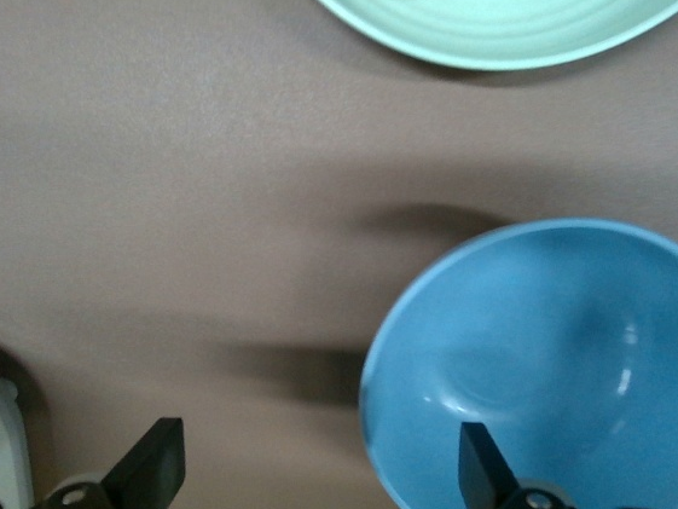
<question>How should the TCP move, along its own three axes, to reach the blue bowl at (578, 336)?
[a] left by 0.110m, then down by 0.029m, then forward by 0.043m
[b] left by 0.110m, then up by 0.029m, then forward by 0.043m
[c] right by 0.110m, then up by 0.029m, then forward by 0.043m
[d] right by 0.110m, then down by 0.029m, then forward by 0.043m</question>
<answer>c</answer>
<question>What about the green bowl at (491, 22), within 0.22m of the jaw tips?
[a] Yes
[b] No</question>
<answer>a</answer>
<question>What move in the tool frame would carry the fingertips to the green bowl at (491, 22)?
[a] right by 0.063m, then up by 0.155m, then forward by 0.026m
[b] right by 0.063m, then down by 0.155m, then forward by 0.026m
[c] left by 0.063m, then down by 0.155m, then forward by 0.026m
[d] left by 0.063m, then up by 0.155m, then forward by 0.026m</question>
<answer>a</answer>
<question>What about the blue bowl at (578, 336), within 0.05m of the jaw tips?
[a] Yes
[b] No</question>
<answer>b</answer>
